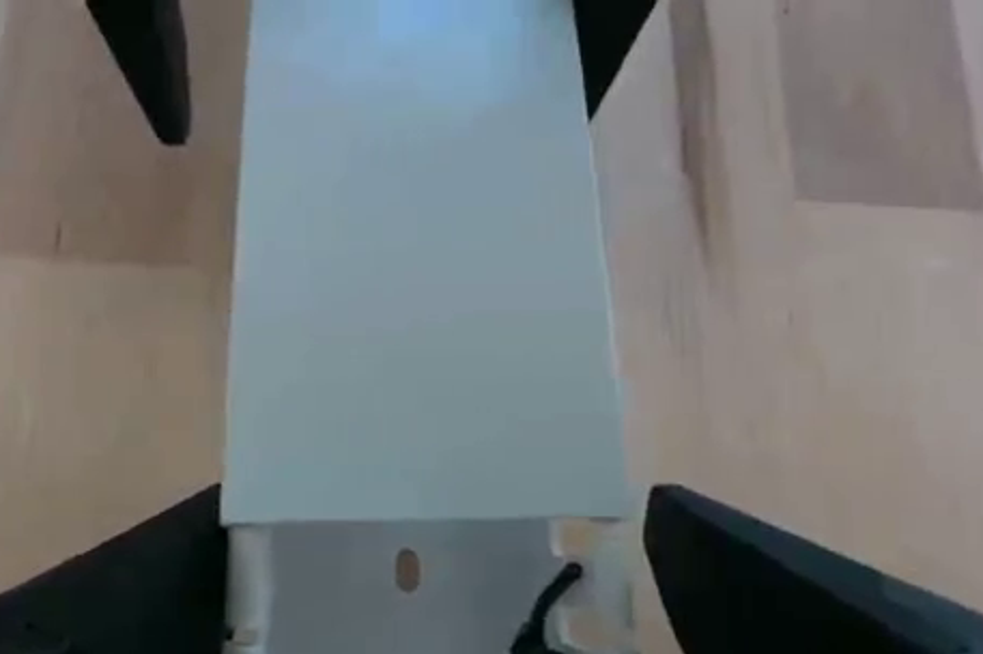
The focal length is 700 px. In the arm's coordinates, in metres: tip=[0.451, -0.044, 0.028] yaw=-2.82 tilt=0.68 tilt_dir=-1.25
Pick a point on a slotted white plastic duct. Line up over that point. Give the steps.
Slotted white plastic duct: at (422, 439)
Going straight down, the gripper lands at: (453, 514)
Gap right in the picture ≈ -0.006 m
Gap up in the picture ≈ 0.004 m
Picture right, in the arm's axes = (cos(yaw), sin(yaw)) = (cos(-2.82), sin(-2.82)) = (-0.949, -0.316)
Picture up, in the arm's axes = (-sin(yaw), cos(yaw)) = (0.316, -0.949)
Move = gap right × picture right + gap up × picture up = -0.006 × (-0.949, -0.316) + 0.004 × (0.316, -0.949) = (0.007, -0.002) m
Target = tip + move = (0.451, -0.044) + (0.007, -0.002) = (0.458, -0.046) m
Distance to move = √(0.007² + (-0.002)²) = 0.007 m
Already lined up (within 0.02 m)? 0.007 < 0.02, so yes
